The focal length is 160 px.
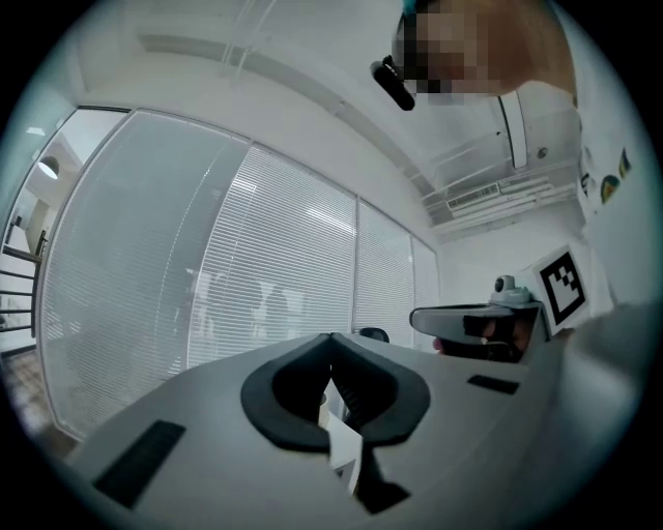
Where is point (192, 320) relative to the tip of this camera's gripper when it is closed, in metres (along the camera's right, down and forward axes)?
(-0.728, 0.248, 0.512)

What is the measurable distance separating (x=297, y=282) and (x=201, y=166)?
102.5 centimetres

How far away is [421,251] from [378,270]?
4.185 ft

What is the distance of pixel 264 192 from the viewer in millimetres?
996

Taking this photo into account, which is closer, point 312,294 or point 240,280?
point 240,280

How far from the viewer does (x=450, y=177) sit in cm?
223.6

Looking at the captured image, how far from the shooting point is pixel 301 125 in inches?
51.92

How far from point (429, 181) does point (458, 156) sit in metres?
0.697

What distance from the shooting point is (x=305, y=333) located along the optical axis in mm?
994

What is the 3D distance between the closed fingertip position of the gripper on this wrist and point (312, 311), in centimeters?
100.0

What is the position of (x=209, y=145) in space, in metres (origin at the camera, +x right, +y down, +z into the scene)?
(-0.861, -0.832, 0.779)

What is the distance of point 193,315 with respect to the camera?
631mm

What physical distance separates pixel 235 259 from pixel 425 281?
250.3 centimetres

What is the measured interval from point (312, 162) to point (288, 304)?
49.84 inches

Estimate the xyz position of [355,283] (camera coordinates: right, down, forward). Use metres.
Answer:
(0.214, 0.181, 1.342)

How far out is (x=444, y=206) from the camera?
8.987 ft

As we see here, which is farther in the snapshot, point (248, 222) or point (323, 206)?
point (323, 206)

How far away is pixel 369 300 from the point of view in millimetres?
1403

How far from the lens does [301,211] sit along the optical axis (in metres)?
1.154

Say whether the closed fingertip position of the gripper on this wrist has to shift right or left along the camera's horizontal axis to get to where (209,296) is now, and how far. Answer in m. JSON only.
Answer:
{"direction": "left", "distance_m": 0.658}

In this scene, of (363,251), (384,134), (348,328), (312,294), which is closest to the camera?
(312,294)

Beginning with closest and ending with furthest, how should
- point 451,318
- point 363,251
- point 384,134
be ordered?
1. point 451,318
2. point 363,251
3. point 384,134

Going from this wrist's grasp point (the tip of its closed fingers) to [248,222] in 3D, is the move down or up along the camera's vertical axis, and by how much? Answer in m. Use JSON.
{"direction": "up", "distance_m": 0.309}

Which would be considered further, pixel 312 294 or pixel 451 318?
pixel 312 294

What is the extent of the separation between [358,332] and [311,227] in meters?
0.963

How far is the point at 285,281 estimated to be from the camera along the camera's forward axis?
0.986 metres

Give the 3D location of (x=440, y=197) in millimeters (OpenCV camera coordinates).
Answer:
(2239, -1338, 2675)
